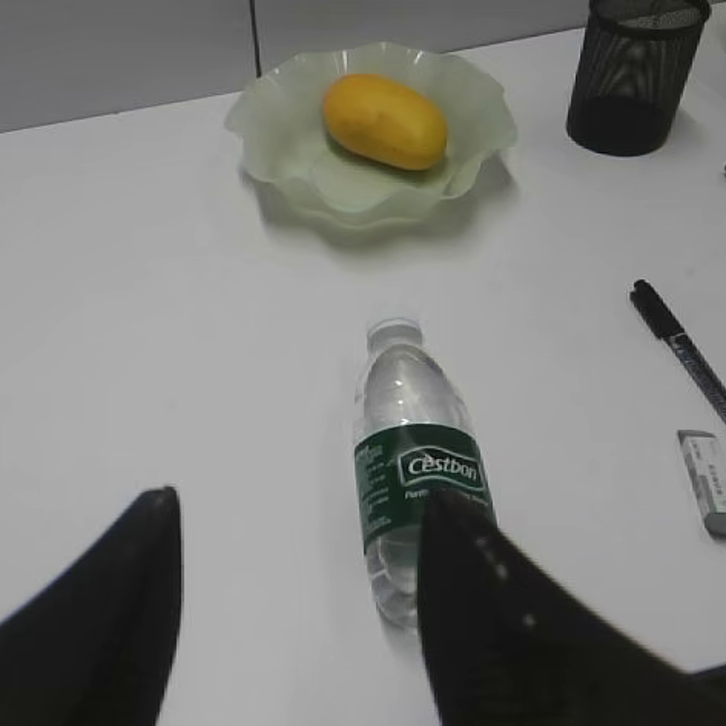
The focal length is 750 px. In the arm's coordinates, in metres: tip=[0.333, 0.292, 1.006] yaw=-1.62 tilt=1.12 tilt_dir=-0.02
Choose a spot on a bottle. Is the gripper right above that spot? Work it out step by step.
Bottle: pixel (416, 461)
Where the gripper would land: below the picture
Gap right in the picture ≈ 0.049 m
Gap up in the picture ≈ 0.136 m
Picture right, in the arm's axes = (cos(yaw), sin(yaw)) = (cos(-1.62), sin(-1.62)) = (-0.049, -0.999)
Picture up, in the arm's axes = (-sin(yaw), cos(yaw)) = (0.999, -0.049)
Move = gap right × picture right + gap up × picture up = 0.049 × (-0.049, -0.999) + 0.136 × (0.999, -0.049) = (0.133, -0.056) m
Goal = tip + move = (0.333, 0.292) + (0.133, -0.056) = (0.466, 0.236) m
Distance to move = √(0.133² + (-0.056)²) = 0.144 m
Lined up (within 0.02 m)? 0.144 ≥ 0.02, so no
